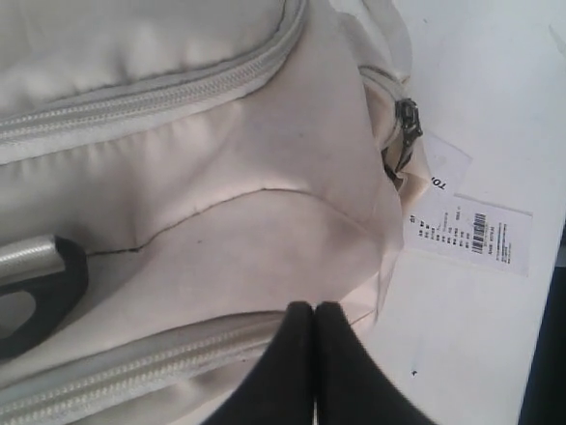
**When the gripper slides sideways to push the barcode, which side of the gripper leads, right or left, from the camera's view?
1: right
2: left**
1

**Suppose the image is cut down the middle and the two halves trade places. Would the barcode then sit in the right-hand half?
1: yes
2: no**
2

